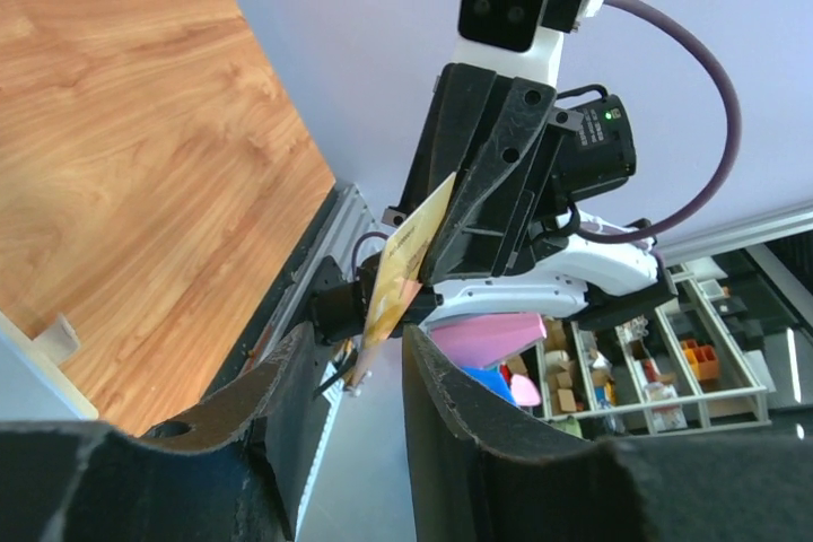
[request] Work out how far the black strip @ (238,356) is from the camera's viewpoint. A rough figure will do. Tell me briefly.
[reply] 46 cm or so.
[request] Operator check: the black strip @ (238,356) left or right of TCP? Answer in a sentence.
[reply] That's left.
